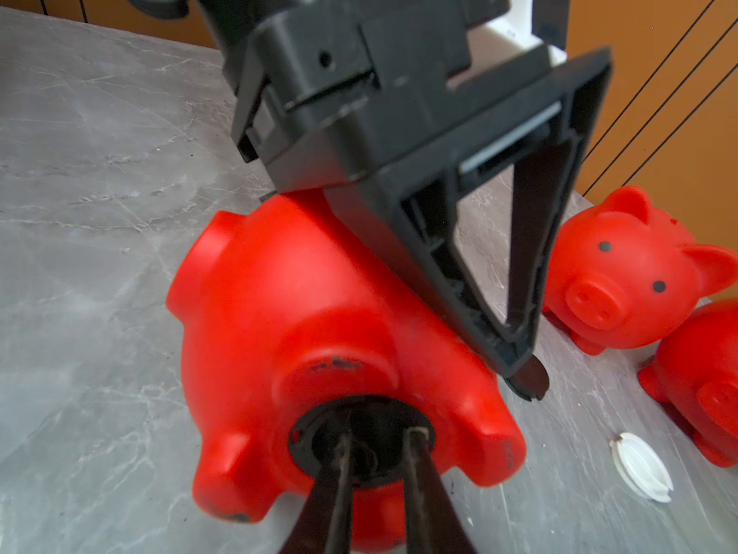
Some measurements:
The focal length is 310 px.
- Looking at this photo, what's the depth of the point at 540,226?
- approximately 0.080 m
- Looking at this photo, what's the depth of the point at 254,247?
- approximately 0.082 m
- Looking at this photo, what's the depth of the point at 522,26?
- approximately 0.116 m
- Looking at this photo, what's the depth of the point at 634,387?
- approximately 0.246 m
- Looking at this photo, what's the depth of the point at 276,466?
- approximately 0.093 m
